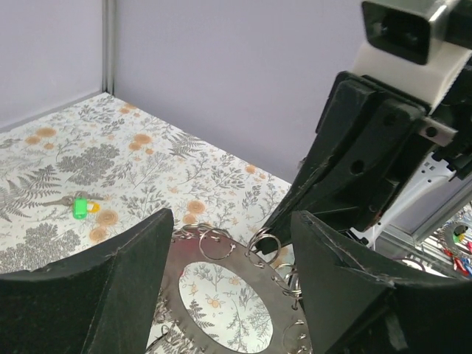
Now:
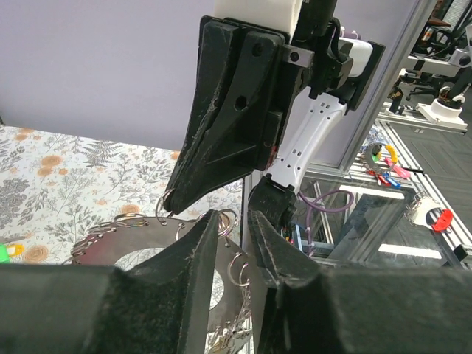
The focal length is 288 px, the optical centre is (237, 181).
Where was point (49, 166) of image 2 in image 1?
[139, 143]
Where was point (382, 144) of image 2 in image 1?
[468, 227]
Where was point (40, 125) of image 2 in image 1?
[142, 105]
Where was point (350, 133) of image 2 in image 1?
[437, 204]
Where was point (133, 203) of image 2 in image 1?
[200, 200]
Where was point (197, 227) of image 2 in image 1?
on the gripper
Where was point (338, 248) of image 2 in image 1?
hidden
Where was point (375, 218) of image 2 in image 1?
hidden
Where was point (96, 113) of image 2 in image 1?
[192, 109]
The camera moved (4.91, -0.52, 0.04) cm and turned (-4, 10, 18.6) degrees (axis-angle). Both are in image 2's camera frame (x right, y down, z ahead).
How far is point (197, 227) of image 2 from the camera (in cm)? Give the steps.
In image 1: it moves with the camera, so can't triangulate
Estimated depth ≈ 11.4 cm
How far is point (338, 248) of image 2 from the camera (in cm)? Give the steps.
In image 1: hidden, so can't triangulate
Estimated depth ≈ 63.2 cm
